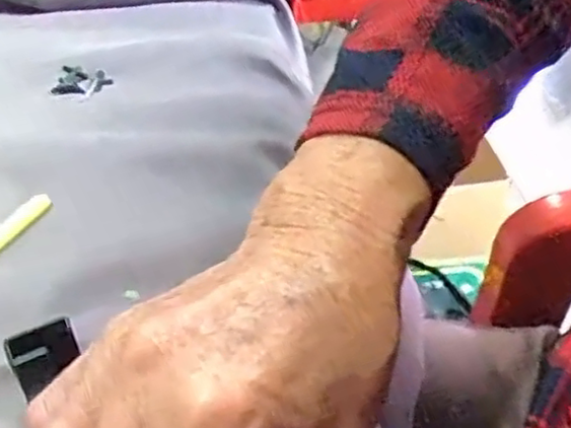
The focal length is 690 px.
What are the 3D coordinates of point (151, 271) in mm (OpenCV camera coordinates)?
(-61, 26, 313)

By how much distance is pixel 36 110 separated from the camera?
424 millimetres

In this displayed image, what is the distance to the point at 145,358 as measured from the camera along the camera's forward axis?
0.169 meters

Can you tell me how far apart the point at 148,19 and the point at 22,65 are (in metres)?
0.098

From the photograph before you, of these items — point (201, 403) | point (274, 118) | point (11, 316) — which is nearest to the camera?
point (201, 403)

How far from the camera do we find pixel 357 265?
203 millimetres

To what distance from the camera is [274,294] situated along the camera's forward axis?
0.621 feet

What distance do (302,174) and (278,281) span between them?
1.88 inches

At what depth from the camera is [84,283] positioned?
0.995 ft

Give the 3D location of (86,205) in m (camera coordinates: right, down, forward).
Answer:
(-0.102, -0.004, 0.352)

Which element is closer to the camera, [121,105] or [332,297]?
[332,297]

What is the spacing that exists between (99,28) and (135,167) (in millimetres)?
180

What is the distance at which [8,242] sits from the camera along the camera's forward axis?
0.327 meters

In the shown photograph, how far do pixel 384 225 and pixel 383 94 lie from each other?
0.163 feet

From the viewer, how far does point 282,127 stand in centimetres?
38.9

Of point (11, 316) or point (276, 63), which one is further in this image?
point (276, 63)

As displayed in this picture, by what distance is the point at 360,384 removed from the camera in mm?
187

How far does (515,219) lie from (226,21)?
24.4 centimetres

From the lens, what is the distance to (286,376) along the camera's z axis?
173 millimetres

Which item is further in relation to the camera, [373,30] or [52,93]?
[52,93]

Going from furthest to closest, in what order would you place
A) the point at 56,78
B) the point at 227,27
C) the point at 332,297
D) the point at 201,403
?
the point at 227,27 → the point at 56,78 → the point at 332,297 → the point at 201,403

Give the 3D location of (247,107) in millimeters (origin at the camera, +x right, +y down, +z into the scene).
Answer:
(-22, -64, 411)

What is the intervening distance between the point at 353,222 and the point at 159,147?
0.636 feet
